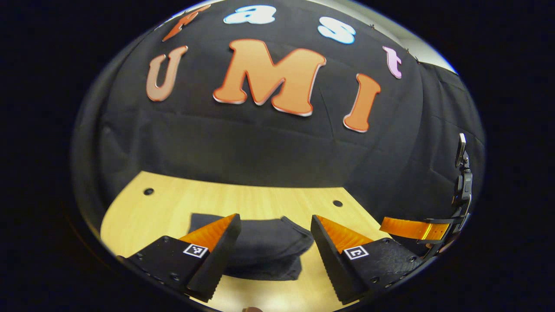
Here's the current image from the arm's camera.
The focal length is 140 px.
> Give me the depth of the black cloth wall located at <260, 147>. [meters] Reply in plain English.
Somewhere near 0.489 m.
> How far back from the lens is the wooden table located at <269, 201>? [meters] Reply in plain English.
About 0.515 m.
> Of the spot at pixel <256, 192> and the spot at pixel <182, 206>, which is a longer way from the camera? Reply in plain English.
The spot at pixel <256, 192> is further.
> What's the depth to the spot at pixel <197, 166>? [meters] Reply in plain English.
It's roughly 0.500 m from the lens.
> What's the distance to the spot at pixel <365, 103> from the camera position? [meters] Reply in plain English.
Maybe 0.455 m.
